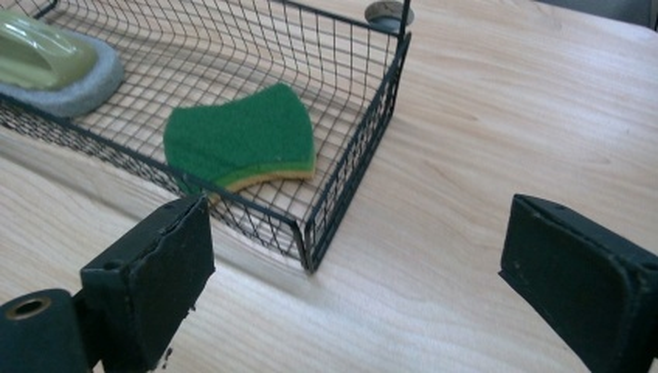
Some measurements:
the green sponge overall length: 9.9cm
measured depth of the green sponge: 22.7cm
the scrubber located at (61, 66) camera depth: 25.7cm
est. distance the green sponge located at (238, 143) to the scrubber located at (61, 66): 16.0cm
